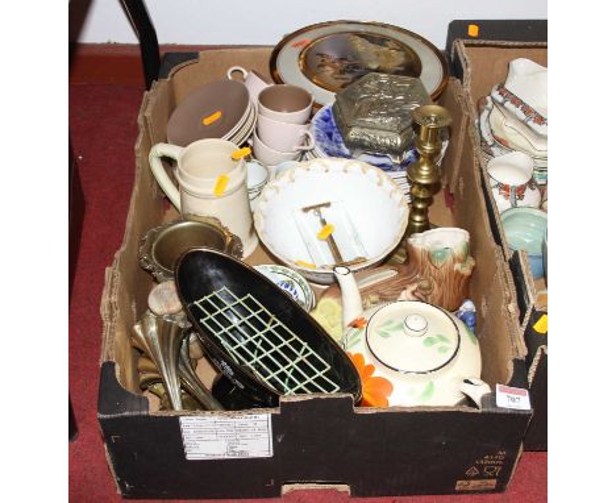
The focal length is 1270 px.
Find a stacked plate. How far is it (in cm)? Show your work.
Pixel: (340, 149)
Opposite edges: (311, 131), (438, 161)
Apparent span = √((438 − 311)² + (161 − 131)²) = 130 px
Real span ≈ 17.4 cm
Depth = focal length × real span / apparent span = 1270 × 17.4 / 130 = 170.0 cm
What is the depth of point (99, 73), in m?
2.128
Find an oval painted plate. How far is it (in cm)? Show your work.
Pixel: (354, 57)
Opposite edges: (271, 57), (444, 57)
Apparent span = 444 − 271 = 173 px
Real span ≈ 24.6 cm
Depth = focal length × real span / apparent span = 1270 × 24.6 / 173 = 180.6 cm
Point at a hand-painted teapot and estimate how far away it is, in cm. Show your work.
Pixel: (410, 352)
Opposite edges: (342, 312), (483, 394)
Apparent span = √((483 − 342)² + (394 − 312)²) = 163 px
Real span ≈ 18.1 cm
Depth = focal length × real span / apparent span = 1270 × 18.1 / 163 = 141.0 cm
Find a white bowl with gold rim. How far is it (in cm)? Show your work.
Pixel: (344, 196)
Opposite edges: (254, 220), (408, 210)
Apparent span = √((408 − 254)² + (220 − 210)²) = 154 px
Real span ≈ 20.1 cm
Depth = focal length × real span / apparent span = 1270 × 20.1 / 154 = 165.8 cm
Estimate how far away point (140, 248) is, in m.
1.553
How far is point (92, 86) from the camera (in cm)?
213.9
